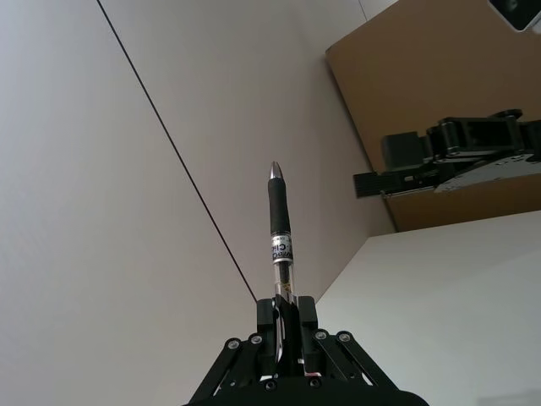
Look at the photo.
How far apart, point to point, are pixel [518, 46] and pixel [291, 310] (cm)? Around 80.6 cm
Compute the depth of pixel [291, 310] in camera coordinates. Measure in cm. Around 16.1 cm
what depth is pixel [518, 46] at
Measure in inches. Around 26.7 in
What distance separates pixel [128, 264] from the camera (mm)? Around 463 mm
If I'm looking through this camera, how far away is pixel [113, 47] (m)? Around 0.515 m
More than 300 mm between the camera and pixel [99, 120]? Yes
